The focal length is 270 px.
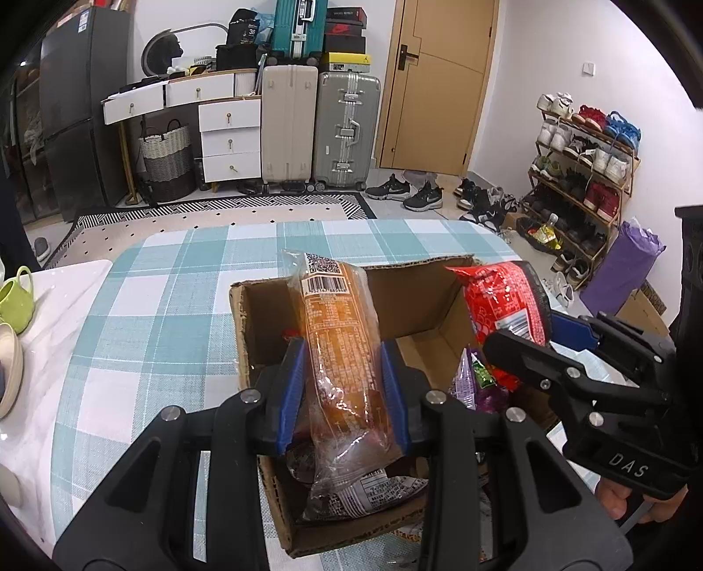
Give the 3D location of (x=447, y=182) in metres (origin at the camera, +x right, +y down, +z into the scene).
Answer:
(1.096, -0.973, 2.571)

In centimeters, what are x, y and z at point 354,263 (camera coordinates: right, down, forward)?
(2.0, -2.0, 45.0)

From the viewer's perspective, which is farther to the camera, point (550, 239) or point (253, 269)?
point (550, 239)

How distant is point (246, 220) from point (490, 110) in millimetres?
2990

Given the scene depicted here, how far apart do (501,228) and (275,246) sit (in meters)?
1.92

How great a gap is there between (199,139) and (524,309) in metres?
2.15

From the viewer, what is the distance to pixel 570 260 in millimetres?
1564

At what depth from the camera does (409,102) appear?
226.4 centimetres

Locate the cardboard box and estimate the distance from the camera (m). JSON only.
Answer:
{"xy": [273, 303], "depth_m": 0.208}

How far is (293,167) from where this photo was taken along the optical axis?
168.7 centimetres

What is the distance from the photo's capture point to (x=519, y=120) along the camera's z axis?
202.5 centimetres

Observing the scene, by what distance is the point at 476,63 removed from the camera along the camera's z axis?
201.7cm

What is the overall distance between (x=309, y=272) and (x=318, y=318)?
0.092 feet

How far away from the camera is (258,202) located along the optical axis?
5.356 feet

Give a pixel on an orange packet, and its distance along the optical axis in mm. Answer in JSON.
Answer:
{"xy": [341, 334], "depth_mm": 130}

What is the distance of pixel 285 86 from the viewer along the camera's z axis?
4.323ft

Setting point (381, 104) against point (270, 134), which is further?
point (381, 104)

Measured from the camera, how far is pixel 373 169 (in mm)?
2440

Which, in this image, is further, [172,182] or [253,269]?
[172,182]
